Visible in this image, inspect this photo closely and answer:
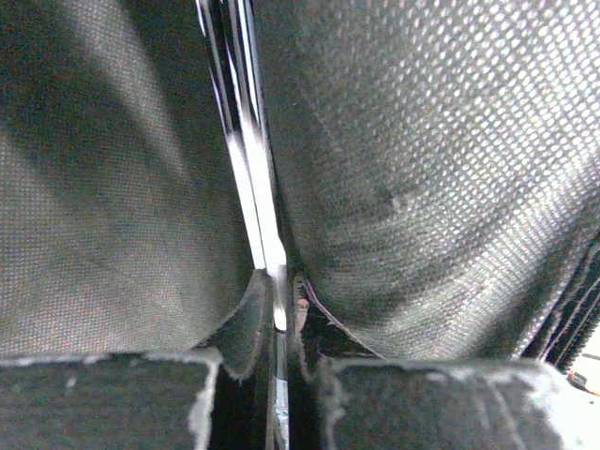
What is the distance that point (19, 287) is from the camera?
14.4 cm

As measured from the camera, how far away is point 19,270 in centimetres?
14.3

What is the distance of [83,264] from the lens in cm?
16.0

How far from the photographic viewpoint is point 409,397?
0.031 meters

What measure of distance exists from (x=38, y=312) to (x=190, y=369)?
151mm

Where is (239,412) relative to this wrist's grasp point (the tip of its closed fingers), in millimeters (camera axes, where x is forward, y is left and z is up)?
(-103, 0, -2)

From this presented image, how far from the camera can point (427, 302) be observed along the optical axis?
10.7 centimetres

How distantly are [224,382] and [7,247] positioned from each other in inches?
5.48

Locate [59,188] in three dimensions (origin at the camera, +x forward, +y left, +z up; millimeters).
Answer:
(148, 90, 13)

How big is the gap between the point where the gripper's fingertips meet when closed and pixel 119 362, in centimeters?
11.7

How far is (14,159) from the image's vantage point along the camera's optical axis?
0.444 feet

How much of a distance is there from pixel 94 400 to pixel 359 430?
20 mm

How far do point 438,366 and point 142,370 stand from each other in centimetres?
2.4

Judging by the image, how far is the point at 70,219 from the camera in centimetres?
15.3

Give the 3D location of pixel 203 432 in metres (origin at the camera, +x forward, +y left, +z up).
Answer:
(0.030, 0.007, -0.016)

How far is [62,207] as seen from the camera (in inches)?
5.91

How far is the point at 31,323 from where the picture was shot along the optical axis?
0.149 meters

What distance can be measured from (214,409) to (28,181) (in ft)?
0.470

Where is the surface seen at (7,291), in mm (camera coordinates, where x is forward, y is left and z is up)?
(140, 105, -24)
